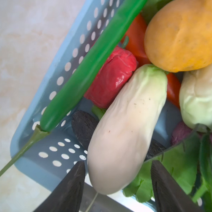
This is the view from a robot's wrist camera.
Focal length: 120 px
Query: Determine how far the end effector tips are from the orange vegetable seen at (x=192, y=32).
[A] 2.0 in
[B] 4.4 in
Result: B
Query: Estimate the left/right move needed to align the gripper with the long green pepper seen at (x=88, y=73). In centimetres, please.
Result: 2.0 cm left
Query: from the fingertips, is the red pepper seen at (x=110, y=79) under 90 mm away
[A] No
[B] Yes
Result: B
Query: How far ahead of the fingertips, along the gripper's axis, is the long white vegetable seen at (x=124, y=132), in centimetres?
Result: 1.4 cm
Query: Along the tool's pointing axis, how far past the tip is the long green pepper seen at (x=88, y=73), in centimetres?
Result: 2.7 cm
